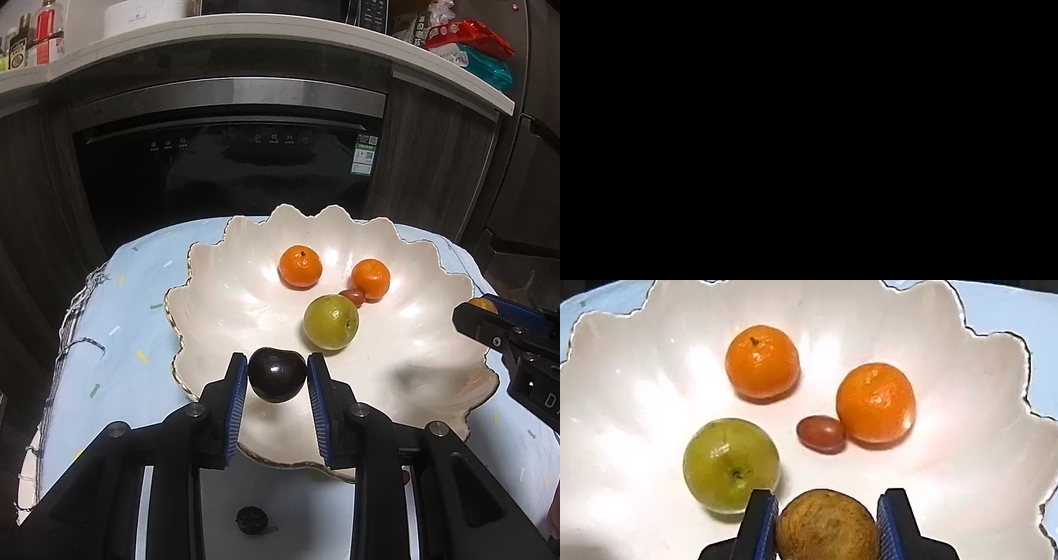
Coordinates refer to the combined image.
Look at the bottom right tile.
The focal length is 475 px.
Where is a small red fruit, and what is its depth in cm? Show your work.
Pixel: (822, 433)
Endpoints: (797, 435), (844, 435)
Size in pixels = 844 − 797 = 47 px
True size ≈ 2.6 cm
Distance from the camera = focal length × true size ÷ size in pixels = 475 × 2.6 ÷ 47 = 26.3 cm
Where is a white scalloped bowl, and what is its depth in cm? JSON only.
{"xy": [572, 398], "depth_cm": 25.7}
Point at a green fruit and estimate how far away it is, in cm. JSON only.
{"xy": [731, 464], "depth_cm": 21.4}
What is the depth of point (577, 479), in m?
0.24
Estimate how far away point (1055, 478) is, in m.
0.17
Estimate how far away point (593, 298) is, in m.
0.41
